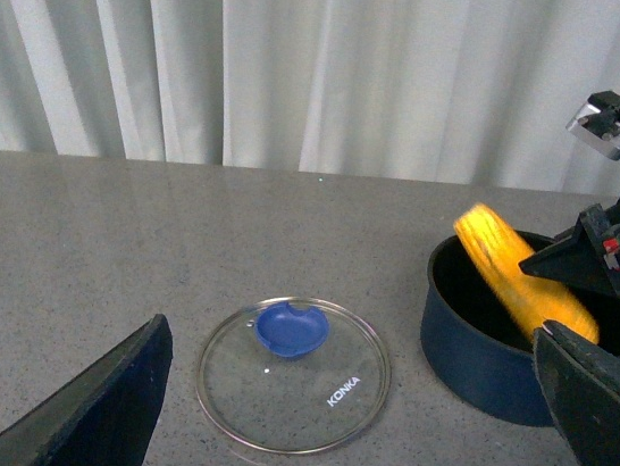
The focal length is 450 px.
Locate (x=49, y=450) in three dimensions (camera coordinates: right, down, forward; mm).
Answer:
(-36, 30, 62)

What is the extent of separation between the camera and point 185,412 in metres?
0.36

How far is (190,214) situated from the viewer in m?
0.63

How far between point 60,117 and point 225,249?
1.419ft

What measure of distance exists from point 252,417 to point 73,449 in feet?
1.02

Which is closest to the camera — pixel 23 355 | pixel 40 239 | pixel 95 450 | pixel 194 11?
pixel 95 450

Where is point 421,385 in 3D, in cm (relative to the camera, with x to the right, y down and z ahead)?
(9.6, 13.1, 38.7)

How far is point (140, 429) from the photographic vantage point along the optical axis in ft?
0.28

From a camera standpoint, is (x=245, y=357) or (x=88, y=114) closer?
(x=245, y=357)

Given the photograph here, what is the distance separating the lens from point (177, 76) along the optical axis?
67.6cm

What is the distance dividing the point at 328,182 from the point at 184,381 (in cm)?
42.4

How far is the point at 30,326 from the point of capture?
1.438 ft

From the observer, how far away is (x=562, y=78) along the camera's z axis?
2.039ft

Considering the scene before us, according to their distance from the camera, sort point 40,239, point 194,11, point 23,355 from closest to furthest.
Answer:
point 23,355, point 40,239, point 194,11

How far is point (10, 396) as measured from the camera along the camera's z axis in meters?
0.37

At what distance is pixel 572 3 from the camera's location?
1.890 ft

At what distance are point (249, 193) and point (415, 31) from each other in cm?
32.8

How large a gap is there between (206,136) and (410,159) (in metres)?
0.34

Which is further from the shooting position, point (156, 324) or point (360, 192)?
point (360, 192)

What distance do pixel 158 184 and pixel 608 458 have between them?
2.327ft

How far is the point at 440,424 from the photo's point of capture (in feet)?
1.17

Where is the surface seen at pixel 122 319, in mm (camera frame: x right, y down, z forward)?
(-187, 86, 447)

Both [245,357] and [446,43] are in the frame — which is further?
[446,43]
